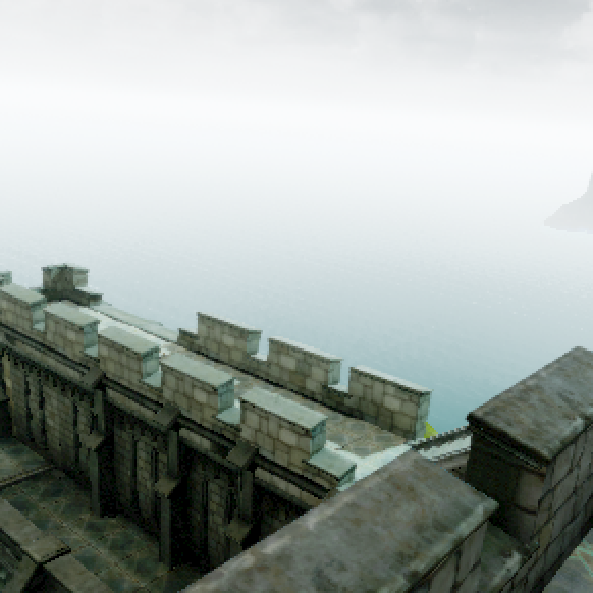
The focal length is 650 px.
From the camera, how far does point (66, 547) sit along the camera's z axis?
17.5 meters

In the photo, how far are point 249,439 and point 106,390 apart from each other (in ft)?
19.7

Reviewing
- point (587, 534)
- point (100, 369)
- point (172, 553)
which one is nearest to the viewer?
point (587, 534)

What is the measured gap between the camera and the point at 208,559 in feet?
58.1

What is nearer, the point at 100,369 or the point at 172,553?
the point at 172,553

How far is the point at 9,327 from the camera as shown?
75.3ft

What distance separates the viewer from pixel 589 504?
6.06 meters

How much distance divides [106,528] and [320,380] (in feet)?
27.0

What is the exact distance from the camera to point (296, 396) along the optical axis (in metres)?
18.7

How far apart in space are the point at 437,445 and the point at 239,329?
7.46m

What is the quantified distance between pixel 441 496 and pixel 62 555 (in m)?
16.4

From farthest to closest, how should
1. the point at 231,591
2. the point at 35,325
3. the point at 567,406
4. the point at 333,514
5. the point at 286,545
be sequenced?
1. the point at 35,325
2. the point at 567,406
3. the point at 333,514
4. the point at 286,545
5. the point at 231,591

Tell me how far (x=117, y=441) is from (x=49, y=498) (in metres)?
3.57

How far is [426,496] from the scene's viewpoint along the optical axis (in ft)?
12.5

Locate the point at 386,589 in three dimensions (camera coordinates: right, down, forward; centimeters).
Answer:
(44, 144, 306)

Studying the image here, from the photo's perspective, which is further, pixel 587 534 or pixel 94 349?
pixel 94 349

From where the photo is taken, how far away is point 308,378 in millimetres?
18568

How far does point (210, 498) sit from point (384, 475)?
14359mm

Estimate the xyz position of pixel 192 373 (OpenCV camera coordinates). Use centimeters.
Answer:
(-263, 206, 1661)

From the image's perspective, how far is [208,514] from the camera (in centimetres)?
1745

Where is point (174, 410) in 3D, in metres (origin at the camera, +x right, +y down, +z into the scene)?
(-3.21, 3.10, 17.14)

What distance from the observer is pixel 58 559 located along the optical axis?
17.3m

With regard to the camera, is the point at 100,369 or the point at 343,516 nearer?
the point at 343,516
